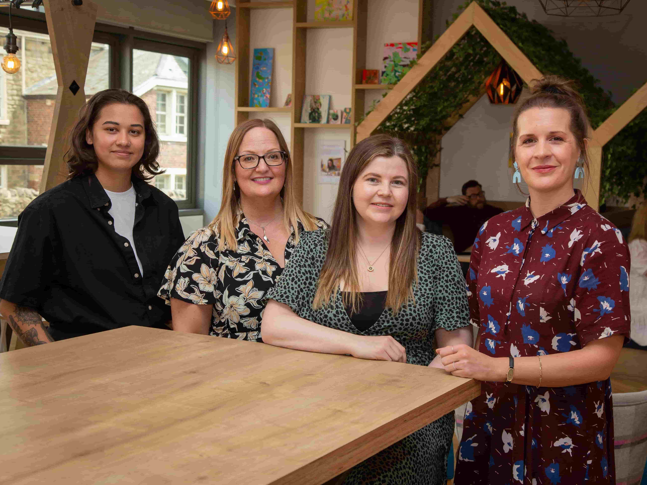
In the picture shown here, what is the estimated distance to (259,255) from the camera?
2202mm

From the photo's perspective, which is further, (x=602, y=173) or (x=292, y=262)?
(x=602, y=173)

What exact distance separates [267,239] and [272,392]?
36.6 inches

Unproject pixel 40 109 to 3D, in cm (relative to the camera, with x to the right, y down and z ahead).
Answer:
(-246, -116, 607)

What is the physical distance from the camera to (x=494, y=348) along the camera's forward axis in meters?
1.81

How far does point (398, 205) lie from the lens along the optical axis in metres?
1.90

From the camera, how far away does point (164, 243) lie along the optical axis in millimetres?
2439

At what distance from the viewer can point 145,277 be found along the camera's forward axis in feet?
7.65

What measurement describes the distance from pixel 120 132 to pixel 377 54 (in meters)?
4.27

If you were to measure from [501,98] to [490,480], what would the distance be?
4.20 meters

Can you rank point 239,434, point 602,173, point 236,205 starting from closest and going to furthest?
point 239,434
point 236,205
point 602,173

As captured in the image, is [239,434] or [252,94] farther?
[252,94]

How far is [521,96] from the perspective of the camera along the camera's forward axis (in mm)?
6482

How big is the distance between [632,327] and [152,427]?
4645 millimetres

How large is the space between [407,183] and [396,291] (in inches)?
12.4

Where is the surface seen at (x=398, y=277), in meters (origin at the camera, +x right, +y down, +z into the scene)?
(0.20, 0.09, 1.87)

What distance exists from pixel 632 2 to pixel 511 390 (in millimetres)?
5450

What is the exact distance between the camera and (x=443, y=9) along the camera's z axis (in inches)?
252

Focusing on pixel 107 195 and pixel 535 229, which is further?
pixel 107 195

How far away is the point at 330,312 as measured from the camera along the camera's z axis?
1.88 metres

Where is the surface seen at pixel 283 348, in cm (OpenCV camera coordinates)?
(-10, 27, 178)

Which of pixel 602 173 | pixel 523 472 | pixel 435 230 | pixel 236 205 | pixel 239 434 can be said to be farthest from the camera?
pixel 435 230

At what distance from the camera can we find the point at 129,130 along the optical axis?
7.83 feet
